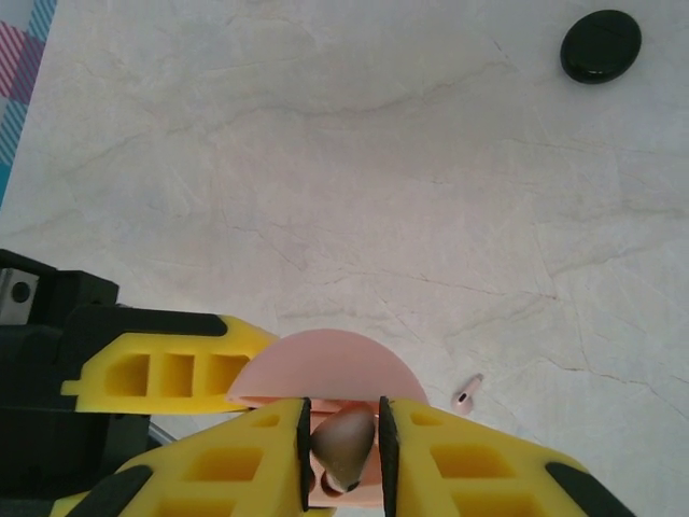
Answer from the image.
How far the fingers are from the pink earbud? 0.3 in.
